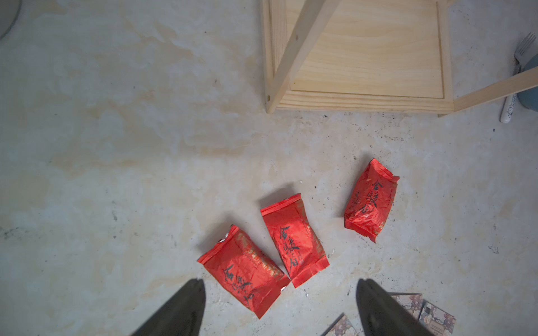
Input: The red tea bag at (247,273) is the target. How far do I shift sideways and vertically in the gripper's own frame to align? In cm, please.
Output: The in-plane displacement from the gripper axis to the red tea bag at (247,273) amounts to 3.1 cm to the left and 9.5 cm down.
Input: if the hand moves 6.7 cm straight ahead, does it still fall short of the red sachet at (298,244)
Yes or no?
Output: Yes.
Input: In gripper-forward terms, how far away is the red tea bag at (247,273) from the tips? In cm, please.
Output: 8.0 cm in the pointing direction.
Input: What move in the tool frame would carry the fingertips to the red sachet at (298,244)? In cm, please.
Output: In the end effector's own frame, reaching the red sachet at (298,244) takes a move of 2.7 cm to the right, 8.4 cm down and 10.9 cm forward.
